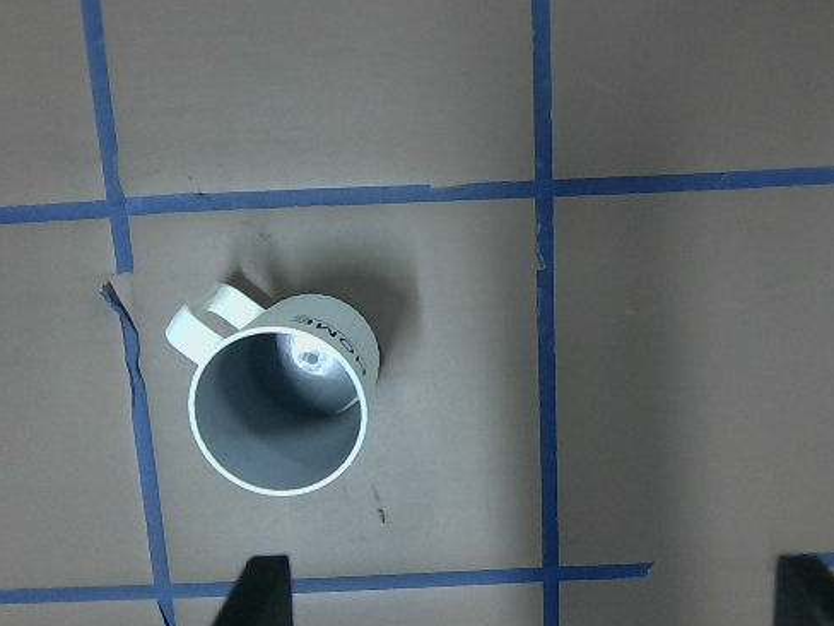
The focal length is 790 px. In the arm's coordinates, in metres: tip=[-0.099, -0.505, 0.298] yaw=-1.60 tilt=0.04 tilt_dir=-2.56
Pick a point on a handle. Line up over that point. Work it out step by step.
Handle: pixel (190, 334)
Spot straight below the gripper: (480, 315)
Offset right in the image ≈ -0.141 m
Offset up in the image ≈ 0.008 m, ignoring height (the point only appears below the landing spot because of the viewpoint)
Image right, in the arm's axes = (cos(yaw), sin(yaw)) = (cos(-1.60), sin(-1.60)) = (-0.029, -1.000)
Image up, in the arm's axes = (-sin(yaw), cos(yaw)) = (1.000, -0.029)
Move = offset right × image right + offset up × image up = -0.141 × (-0.029, -1.000) + 0.008 × (1.000, -0.029) = (0.012, 0.141) m
New position = tip + move = (-0.099, -0.505) + (0.012, 0.141) = (-0.087, -0.364) m
Distance to move = √(0.012² + 0.141²) = 0.142 m
Lined up before the move (within 0.02 m)? 0.142 ≥ 0.02, so no
